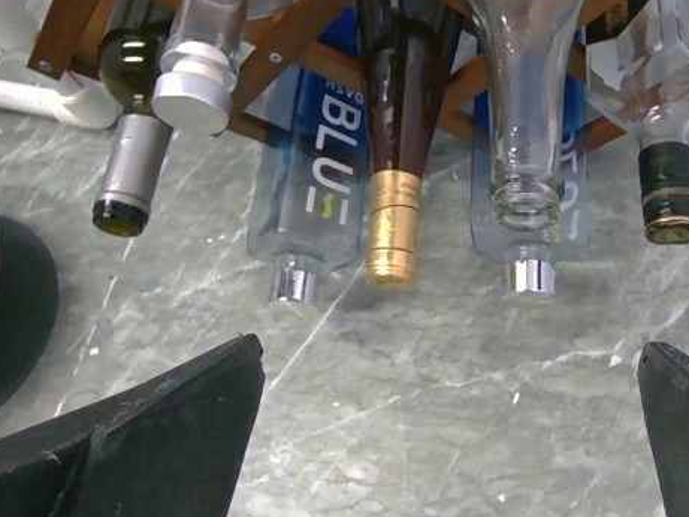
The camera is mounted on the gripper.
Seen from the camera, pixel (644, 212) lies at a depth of 31.6 cm.
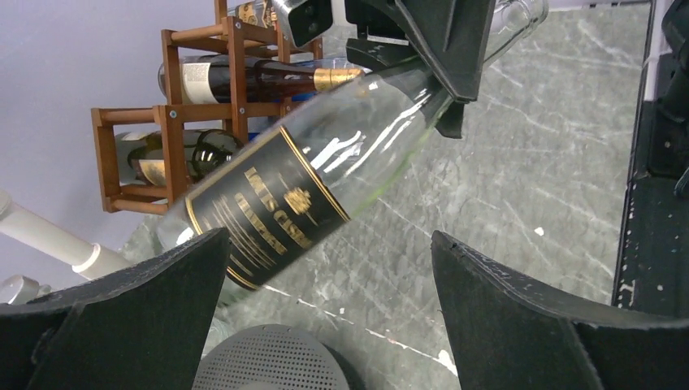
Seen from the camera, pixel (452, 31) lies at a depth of 21.6 cm.
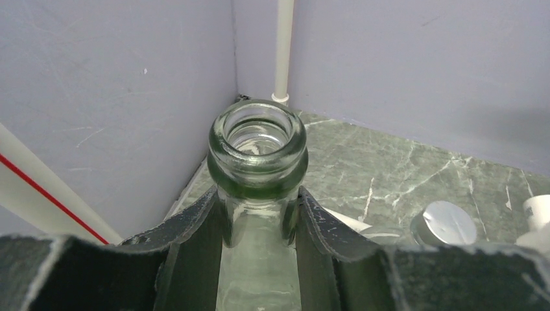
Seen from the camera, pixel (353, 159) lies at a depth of 51.1 cm.
